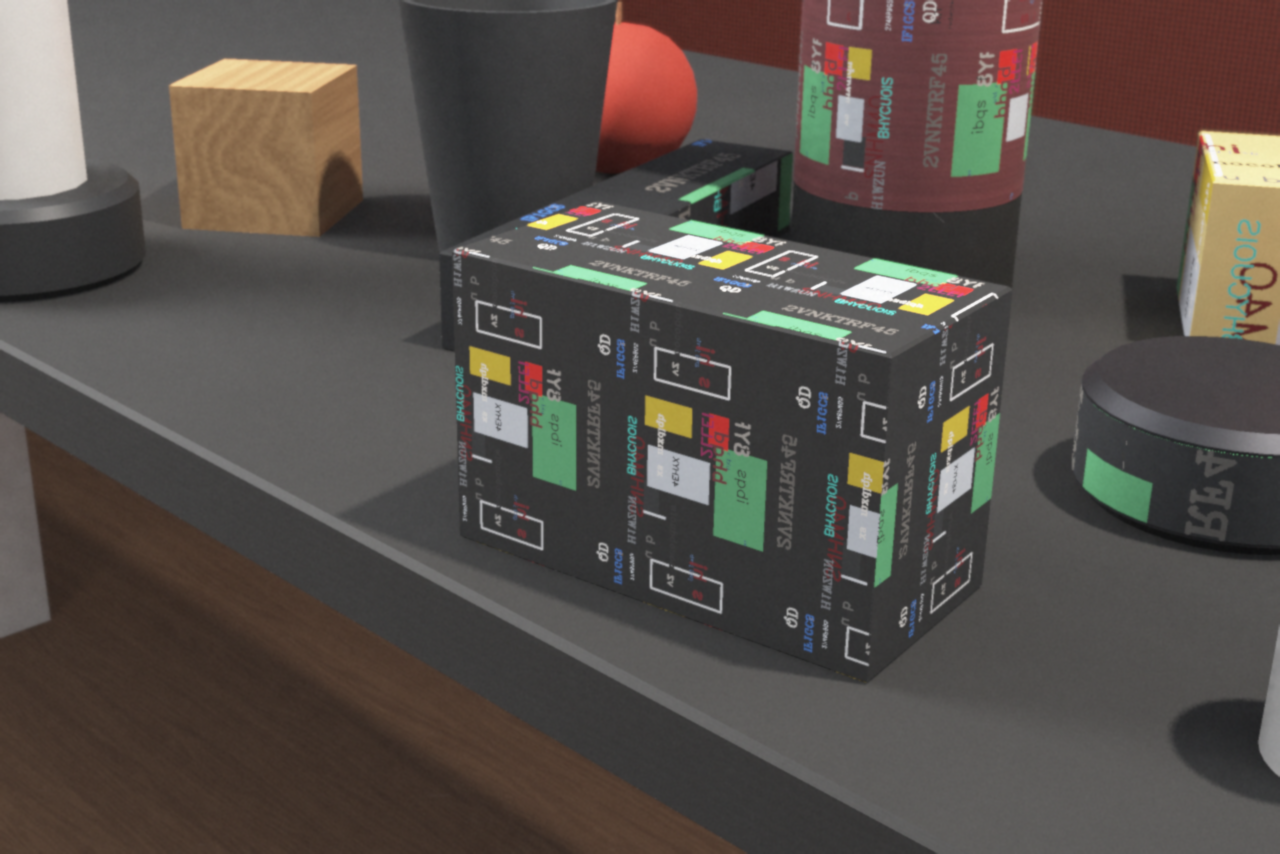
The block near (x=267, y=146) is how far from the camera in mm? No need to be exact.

707

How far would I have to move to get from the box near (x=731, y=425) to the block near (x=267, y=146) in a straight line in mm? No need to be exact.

381

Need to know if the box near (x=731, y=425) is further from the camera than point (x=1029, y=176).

no

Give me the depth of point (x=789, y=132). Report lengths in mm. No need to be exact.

917

